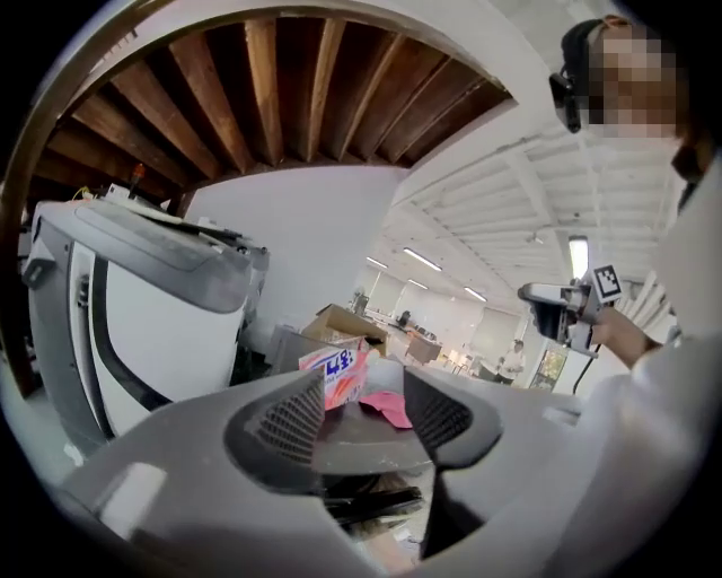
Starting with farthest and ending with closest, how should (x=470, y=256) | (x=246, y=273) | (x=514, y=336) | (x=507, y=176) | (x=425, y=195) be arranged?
(x=514, y=336) > (x=470, y=256) > (x=425, y=195) > (x=507, y=176) > (x=246, y=273)

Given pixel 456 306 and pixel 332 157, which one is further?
pixel 456 306

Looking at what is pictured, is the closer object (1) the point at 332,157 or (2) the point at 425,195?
(1) the point at 332,157

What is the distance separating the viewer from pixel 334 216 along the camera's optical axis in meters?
1.46

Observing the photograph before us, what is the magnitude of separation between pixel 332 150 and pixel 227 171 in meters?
0.91

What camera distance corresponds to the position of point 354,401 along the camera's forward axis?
0.40 m

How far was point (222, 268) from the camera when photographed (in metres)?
0.32

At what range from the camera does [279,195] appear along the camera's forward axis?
1.25 meters

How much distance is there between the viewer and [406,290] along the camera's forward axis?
6183 millimetres

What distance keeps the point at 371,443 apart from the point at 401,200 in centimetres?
233.0

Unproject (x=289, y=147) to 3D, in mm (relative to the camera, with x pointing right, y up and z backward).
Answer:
(-592, 1108, -1057)

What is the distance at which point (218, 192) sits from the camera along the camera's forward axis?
3.479ft

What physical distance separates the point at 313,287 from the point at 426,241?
275.5cm

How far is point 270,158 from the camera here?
1.03 metres

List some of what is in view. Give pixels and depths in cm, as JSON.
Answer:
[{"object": "pouch", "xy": [336, 375], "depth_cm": 34.6}]

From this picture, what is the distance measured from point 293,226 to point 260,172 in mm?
565

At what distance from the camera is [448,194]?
1845 mm

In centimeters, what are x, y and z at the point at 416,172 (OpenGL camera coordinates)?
(51.2, 111.8, -143.1)
